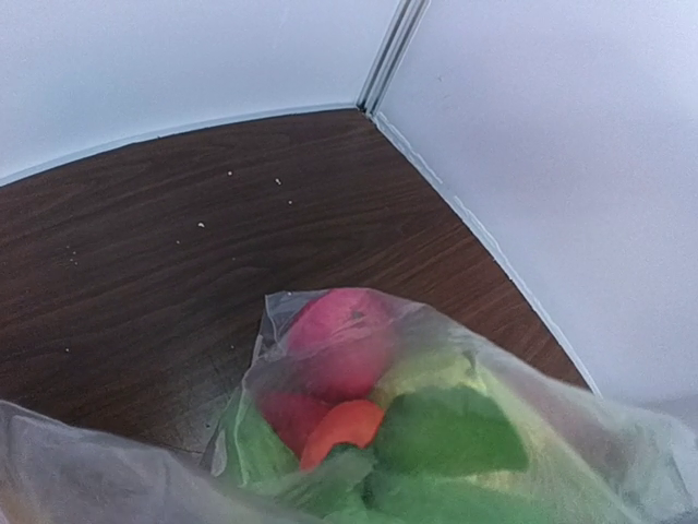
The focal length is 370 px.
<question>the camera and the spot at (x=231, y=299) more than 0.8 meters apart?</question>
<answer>No.</answer>
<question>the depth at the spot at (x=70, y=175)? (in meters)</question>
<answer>0.325 meters.</answer>
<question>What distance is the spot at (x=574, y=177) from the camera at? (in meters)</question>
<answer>0.406 meters.</answer>
